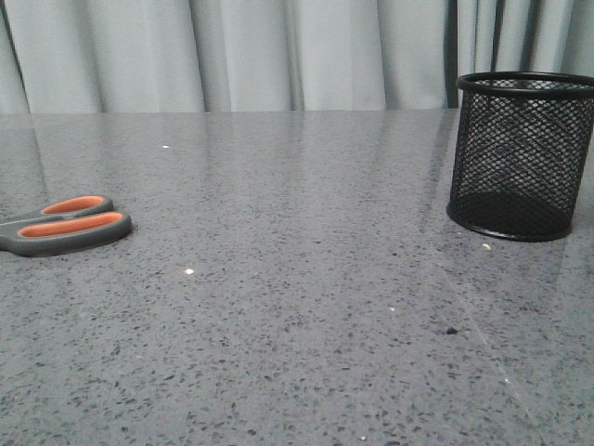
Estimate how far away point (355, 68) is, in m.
0.68
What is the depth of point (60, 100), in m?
0.69
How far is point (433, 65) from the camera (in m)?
0.71
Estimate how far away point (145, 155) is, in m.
0.78
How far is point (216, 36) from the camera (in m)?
0.70
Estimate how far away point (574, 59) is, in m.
0.75
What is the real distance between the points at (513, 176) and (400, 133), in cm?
49.7
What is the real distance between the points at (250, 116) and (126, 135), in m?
0.22
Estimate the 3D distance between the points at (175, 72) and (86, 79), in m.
0.14
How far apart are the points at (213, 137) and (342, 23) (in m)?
0.27
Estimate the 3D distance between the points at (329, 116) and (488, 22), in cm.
26.8
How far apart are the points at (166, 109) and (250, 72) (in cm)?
14.2
